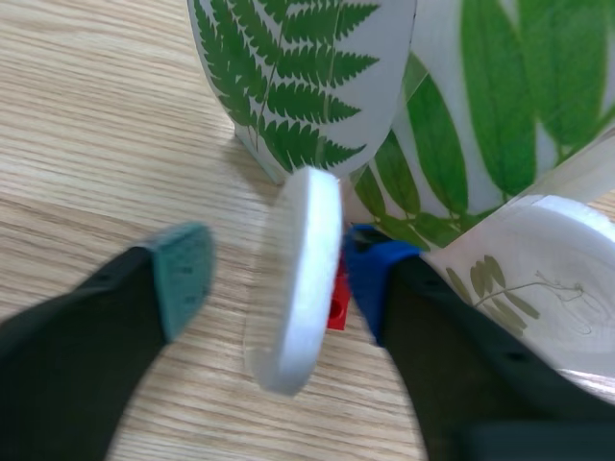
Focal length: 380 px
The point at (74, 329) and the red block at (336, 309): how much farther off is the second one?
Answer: I'd say 9.1 centimeters.
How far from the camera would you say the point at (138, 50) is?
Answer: Looks like 18.0 centimeters.
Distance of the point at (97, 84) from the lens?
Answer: Close to 17.4 centimeters.
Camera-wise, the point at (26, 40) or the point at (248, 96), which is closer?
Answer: I'd say the point at (248, 96).
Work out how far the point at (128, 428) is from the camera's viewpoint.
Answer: It's roughly 15.0 centimeters from the lens.
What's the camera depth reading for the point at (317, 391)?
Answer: I'd estimate 16.3 centimeters.
